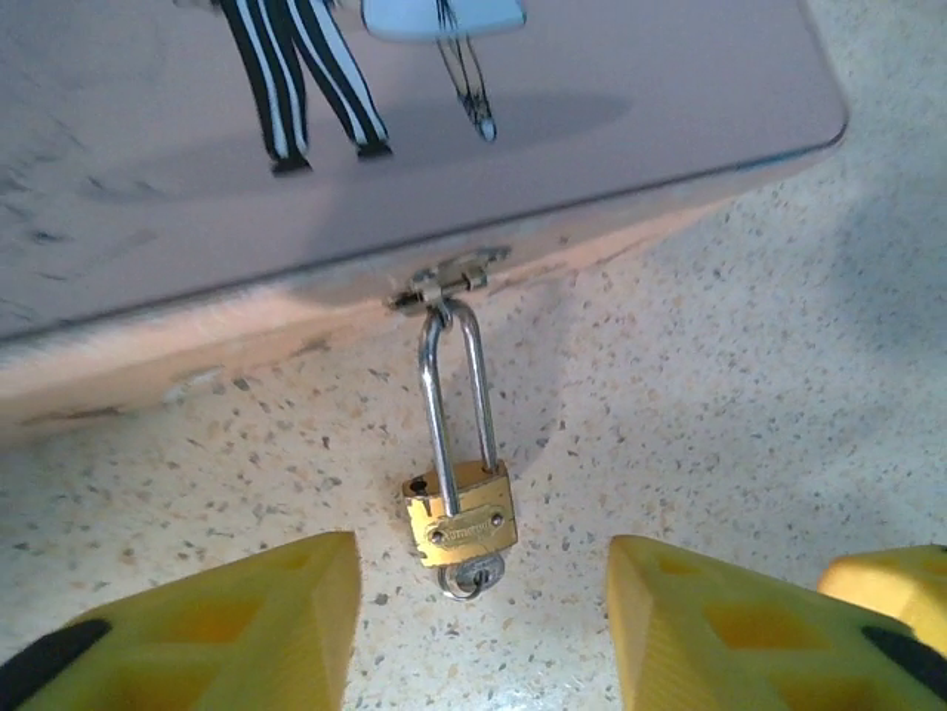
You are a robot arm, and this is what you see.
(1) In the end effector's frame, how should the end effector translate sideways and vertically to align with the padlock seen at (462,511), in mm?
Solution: 5 left, 38 down
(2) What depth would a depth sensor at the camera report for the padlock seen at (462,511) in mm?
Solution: 159
